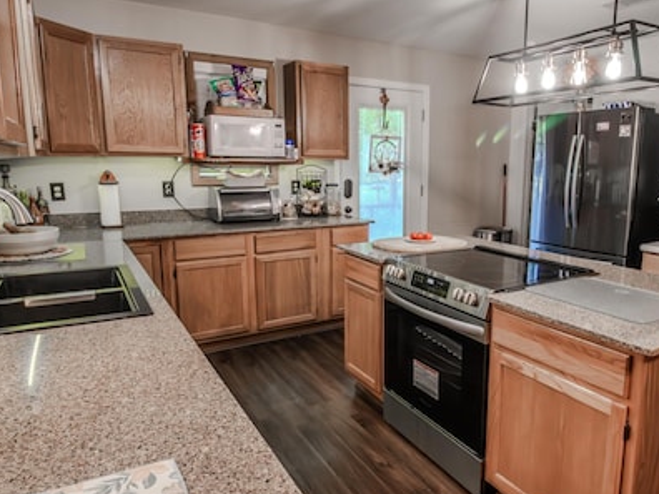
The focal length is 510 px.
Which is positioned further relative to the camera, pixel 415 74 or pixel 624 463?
pixel 415 74

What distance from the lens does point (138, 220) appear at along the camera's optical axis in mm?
3970

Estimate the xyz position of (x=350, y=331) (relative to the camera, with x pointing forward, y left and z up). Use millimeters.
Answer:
(2966, -133, -496)

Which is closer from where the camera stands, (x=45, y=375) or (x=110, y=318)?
(x=45, y=375)

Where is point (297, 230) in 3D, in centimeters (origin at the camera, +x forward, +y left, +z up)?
(385, 22, 12)

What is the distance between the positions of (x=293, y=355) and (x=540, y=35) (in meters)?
3.26

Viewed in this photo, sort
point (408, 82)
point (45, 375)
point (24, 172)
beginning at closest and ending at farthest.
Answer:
point (45, 375), point (24, 172), point (408, 82)

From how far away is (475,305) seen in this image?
1887 millimetres

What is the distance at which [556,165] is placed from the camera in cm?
395

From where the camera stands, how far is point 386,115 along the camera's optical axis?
4724 mm

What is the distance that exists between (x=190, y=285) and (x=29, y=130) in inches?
78.4

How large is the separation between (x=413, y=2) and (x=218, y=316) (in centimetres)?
258

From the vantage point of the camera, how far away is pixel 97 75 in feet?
11.3

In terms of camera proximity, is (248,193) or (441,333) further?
(248,193)

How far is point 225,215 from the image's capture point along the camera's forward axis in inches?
154

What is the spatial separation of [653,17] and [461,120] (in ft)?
6.27

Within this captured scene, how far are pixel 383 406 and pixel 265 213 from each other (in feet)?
6.28

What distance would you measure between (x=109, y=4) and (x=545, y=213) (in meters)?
3.58

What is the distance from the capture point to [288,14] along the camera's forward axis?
3.91 meters

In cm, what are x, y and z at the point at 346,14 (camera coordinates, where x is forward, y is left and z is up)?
(384, -15, 173)

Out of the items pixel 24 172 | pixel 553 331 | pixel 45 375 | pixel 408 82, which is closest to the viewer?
pixel 45 375

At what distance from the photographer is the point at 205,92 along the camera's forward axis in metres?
4.03

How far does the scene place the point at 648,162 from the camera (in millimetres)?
3467
